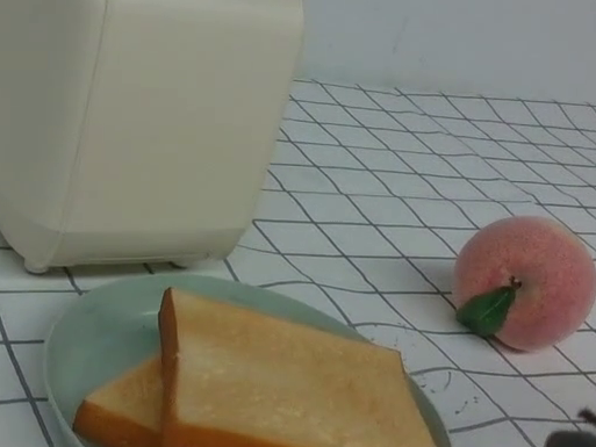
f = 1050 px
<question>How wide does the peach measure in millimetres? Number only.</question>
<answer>75</answer>
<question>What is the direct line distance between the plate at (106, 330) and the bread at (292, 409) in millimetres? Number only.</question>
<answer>117</answer>
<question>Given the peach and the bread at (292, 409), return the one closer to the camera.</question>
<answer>bread</answer>
